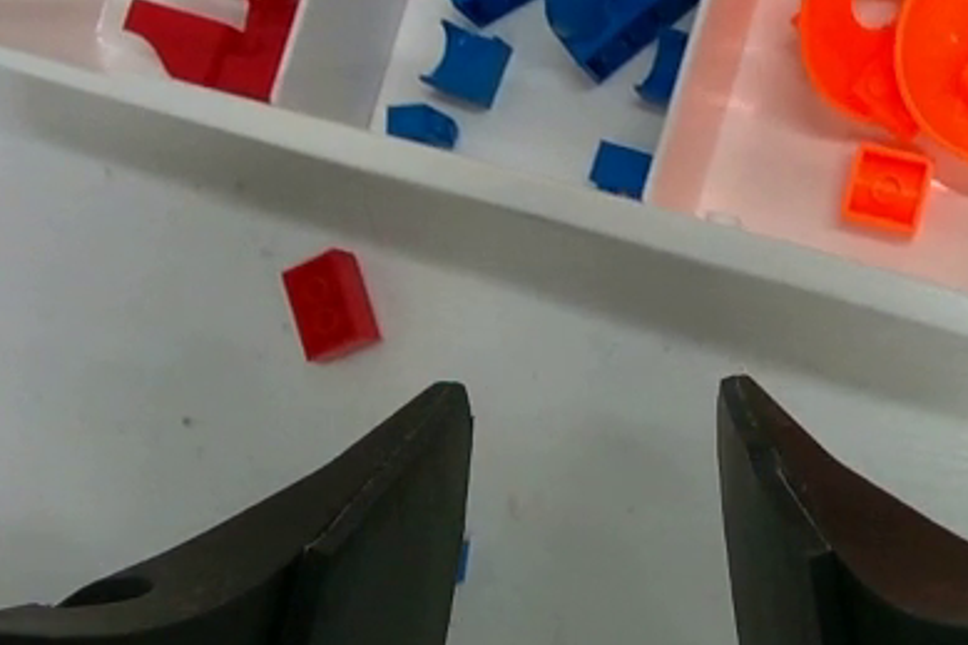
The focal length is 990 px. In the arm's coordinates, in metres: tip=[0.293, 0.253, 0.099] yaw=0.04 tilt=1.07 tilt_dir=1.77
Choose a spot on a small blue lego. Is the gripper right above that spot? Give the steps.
Small blue lego: pixel (469, 73)
Going straight down, the gripper lands at: (698, 415)
Offset right in the picture: about -0.049 m
Offset up in the picture: about 0.079 m
Picture right, in the arm's axes = (cos(yaw), sin(yaw)) = (cos(0.04), sin(0.04)) = (0.999, 0.040)
Picture up, in the arm's axes = (-sin(yaw), cos(yaw)) = (-0.040, 0.999)
Move = offset right * picture right + offset up * picture up = -0.049 * (0.999, 0.040) + 0.079 * (-0.040, 0.999) = (-0.052, 0.077) m
New position = tip + move = (0.293, 0.253) + (-0.052, 0.077) = (0.241, 0.330) m
Length of the move = sqrt((-0.052)^2 + 0.077^2) = 0.093 m
Lined up (within 0.02 m)? 0.093 >= 0.02, so no
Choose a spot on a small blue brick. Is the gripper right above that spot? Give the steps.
Small blue brick: pixel (409, 118)
Going straight down, the gripper lands at: (698, 415)
Offset right in the picture: about -0.060 m
Offset up in the picture: about 0.066 m
Picture right, in the arm's axes = (cos(yaw), sin(yaw)) = (cos(0.04), sin(0.04)) = (0.999, 0.040)
Picture up, in the arm's axes = (-sin(yaw), cos(yaw)) = (-0.040, 0.999)
Move = offset right * picture right + offset up * picture up = -0.060 * (0.999, 0.040) + 0.066 * (-0.040, 0.999) = (-0.063, 0.064) m
New position = tip + move = (0.293, 0.253) + (-0.063, 0.064) = (0.230, 0.317) m
Length of the move = sqrt((-0.063)^2 + 0.064^2) = 0.090 m
Lined up (within 0.02 m)? 0.090 >= 0.02, so no
